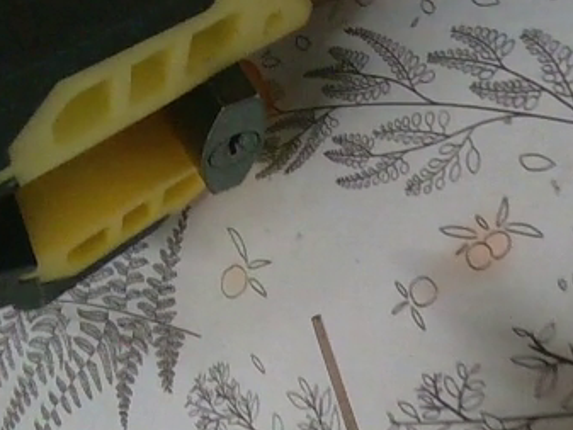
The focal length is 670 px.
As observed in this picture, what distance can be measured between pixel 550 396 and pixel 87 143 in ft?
0.27

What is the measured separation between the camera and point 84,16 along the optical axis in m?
0.09

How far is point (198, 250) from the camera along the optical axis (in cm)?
17.0

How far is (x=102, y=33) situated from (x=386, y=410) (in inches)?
3.05

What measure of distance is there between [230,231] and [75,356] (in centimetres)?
6.8

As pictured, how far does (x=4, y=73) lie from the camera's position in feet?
0.27

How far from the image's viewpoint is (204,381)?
156 mm

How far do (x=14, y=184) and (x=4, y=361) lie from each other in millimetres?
147

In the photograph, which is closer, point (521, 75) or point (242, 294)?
point (521, 75)

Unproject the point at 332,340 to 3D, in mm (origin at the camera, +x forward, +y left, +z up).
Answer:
(132, -9, -25)

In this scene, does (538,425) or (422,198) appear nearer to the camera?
(538,425)

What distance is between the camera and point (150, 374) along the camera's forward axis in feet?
0.56

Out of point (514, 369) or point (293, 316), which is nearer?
point (514, 369)

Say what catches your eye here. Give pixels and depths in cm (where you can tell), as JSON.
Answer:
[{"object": "small dark padlock", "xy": [230, 147], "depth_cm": 13.2}, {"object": "key", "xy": [346, 410]}]

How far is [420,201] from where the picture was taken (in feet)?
0.41

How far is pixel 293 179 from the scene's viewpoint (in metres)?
0.15

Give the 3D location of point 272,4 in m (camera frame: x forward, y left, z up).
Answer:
(0.113, 0.002, 0.034)

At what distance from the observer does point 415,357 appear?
0.12 metres
